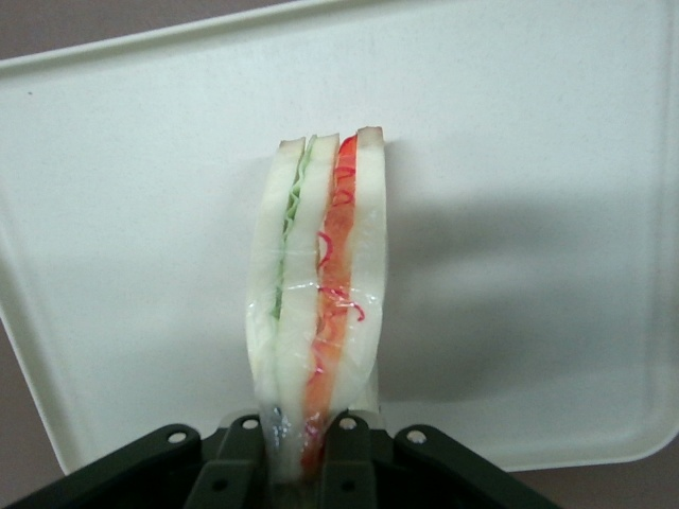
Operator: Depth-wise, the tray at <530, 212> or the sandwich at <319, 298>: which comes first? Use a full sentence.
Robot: Between the tray at <530, 212> and the sandwich at <319, 298>, the one that comes first in depth is the sandwich.
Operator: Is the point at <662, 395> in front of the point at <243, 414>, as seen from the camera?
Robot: No
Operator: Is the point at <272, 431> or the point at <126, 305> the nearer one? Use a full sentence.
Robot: In the comparison between the point at <272, 431> and the point at <126, 305>, the closer to the camera is the point at <272, 431>.
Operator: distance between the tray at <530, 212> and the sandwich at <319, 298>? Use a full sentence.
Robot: In the real scene, the tray at <530, 212> and the sandwich at <319, 298> are separated by 13.9 centimeters, point to point.
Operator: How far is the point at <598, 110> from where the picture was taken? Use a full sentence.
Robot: From where the picture was taken, the point at <598, 110> is about 19.8 centimeters away.
